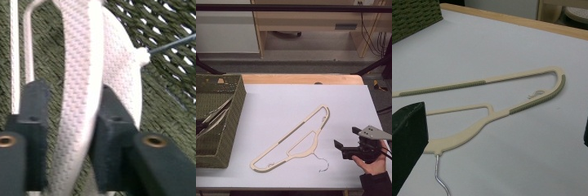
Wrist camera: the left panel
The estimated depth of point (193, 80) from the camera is 18.6 centimetres.
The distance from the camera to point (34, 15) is 22.6 centimetres.
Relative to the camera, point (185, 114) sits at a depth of 20.1 centimetres.
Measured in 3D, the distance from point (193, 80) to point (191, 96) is 1.7 centimetres.
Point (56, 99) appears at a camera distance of 19.9 centimetres.
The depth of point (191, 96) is 19.9 centimetres.
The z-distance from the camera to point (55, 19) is 22.6 centimetres.
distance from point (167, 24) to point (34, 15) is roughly 11.9 centimetres
